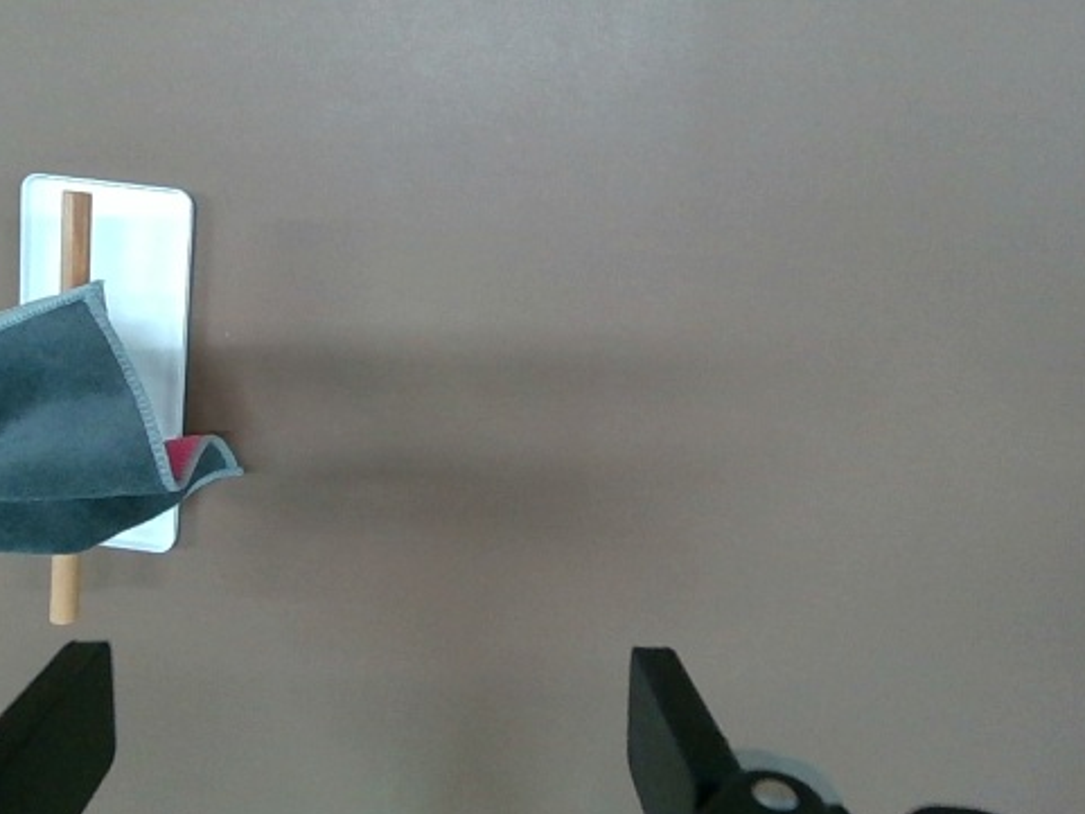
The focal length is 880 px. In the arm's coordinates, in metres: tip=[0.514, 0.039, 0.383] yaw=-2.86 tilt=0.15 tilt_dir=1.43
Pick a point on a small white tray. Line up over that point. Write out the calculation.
Small white tray: pixel (140, 222)
Spot straight below the gripper: (453, 288)
Gap right in the picture ~ -0.194 m
Gap up in the picture ~ 0.047 m
Picture right, in the arm's axes = (cos(yaw), sin(yaw)) = (cos(-2.86), sin(-2.86)) = (-0.961, -0.278)
Picture up, in the arm's axes = (-sin(yaw), cos(yaw)) = (0.278, -0.961)
Move = gap right * picture right + gap up * picture up = -0.194 * (-0.961, -0.278) + 0.047 * (0.278, -0.961) = (0.199, 0.009) m
Target = tip + move = (0.514, 0.039) + (0.199, 0.009) = (0.713, 0.048) m
Length of the move = sqrt(0.199**2 + 0.009**2) = 0.199 m
Lined up before the move (within 0.02 m)? 0.199 >= 0.02, so no
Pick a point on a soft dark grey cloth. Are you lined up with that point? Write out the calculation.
Soft dark grey cloth: pixel (14, 429)
Spot straight below the gripper: (453, 288)
Gap right in the picture ~ -0.215 m
Gap up in the picture ~ -0.043 m
Picture right, in the arm's axes = (cos(yaw), sin(yaw)) = (cos(-2.86), sin(-2.86)) = (-0.961, -0.278)
Picture up, in the arm's axes = (-sin(yaw), cos(yaw)) = (0.278, -0.961)
Move = gap right * picture right + gap up * picture up = -0.215 * (-0.961, -0.278) + (-0.043) * (0.278, -0.961) = (0.195, 0.101) m
Target = tip + move = (0.514, 0.039) + (0.195, 0.101) = (0.709, 0.140) m
Length of the move = sqrt(0.195**2 + 0.101**2) = 0.220 m
Lined up (within 0.02 m)? 0.220 >= 0.02, so no
